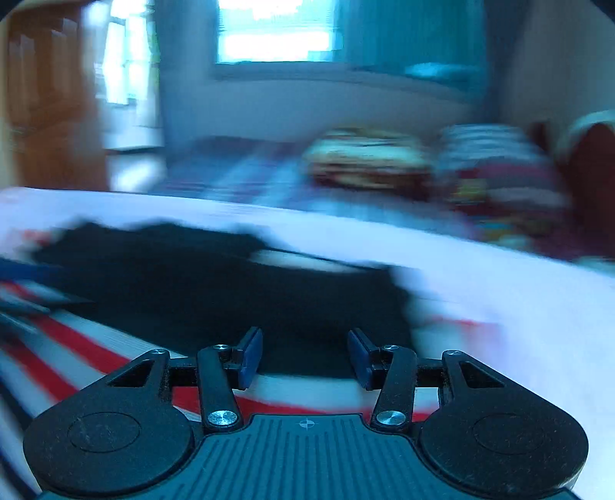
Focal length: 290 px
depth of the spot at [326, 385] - 13.2 cm
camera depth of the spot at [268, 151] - 135.9 cm
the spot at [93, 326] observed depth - 14.7 cm
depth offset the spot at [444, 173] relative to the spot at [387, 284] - 85.1 cm
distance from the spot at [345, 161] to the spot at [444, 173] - 44.1 cm
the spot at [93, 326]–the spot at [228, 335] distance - 10.1 cm
